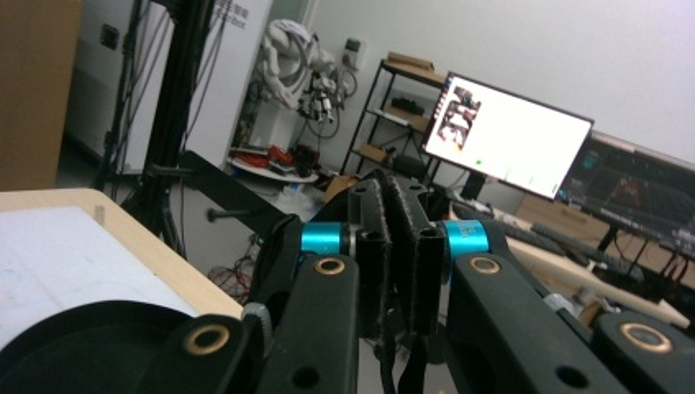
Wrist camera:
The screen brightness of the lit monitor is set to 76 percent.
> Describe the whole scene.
A black gripper with blue cylindrical parts fills the lower part of a tilted view of an indoor workspace. A pale table with a white surface is on the left, and a desk with two monitors is on the right. Behind them are a black stand, a white robotic arm and a dark-framed shelf against a pale wall.
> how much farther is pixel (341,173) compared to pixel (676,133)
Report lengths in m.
~0.96 metres
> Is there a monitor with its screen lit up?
Yes, it is on.
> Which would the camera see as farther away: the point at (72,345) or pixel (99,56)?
Pixel (99,56)
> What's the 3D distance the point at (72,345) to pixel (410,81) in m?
~3.22 metres
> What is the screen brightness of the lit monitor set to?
76 percent
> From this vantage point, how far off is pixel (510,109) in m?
~1.47 metres
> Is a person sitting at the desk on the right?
No, nobody is there.
